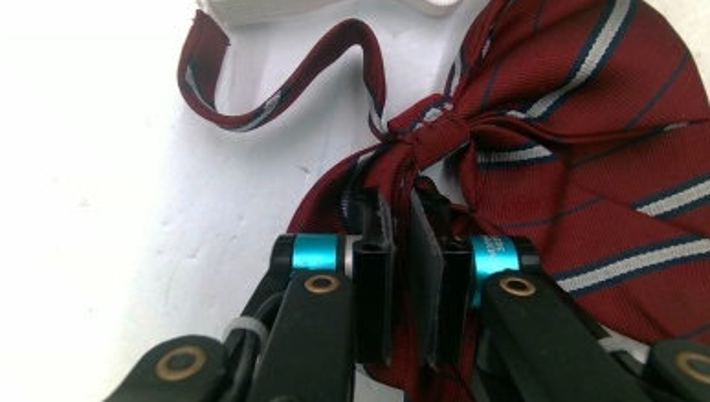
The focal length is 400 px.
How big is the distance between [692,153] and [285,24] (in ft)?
0.356

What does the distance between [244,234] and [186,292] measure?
0.025 m

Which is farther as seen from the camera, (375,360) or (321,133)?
(321,133)

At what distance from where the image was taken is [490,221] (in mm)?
92

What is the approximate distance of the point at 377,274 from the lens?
0.241 feet

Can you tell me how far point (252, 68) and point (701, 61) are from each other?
124 mm

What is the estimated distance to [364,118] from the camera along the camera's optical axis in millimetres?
115

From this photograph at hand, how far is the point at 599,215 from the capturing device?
9.0 cm

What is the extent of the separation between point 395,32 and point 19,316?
14.5 cm

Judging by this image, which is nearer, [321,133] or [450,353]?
[450,353]

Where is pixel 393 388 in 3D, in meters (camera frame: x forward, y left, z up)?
(0.092, -0.009, -0.044)

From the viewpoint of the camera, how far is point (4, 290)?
12.6cm

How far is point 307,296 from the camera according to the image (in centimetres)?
6.3

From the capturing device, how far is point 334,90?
116 mm

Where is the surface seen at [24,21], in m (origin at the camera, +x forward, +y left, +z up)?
(0.128, 0.106, 0.058)

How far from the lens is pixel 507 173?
3.55 inches

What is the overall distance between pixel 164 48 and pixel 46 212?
0.208ft

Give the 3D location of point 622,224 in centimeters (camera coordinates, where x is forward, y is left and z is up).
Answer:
(8.9, -6.0, -0.5)

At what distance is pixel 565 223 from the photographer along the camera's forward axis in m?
0.090

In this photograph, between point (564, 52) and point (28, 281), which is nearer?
point (564, 52)

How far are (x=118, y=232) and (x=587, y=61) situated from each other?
133 mm
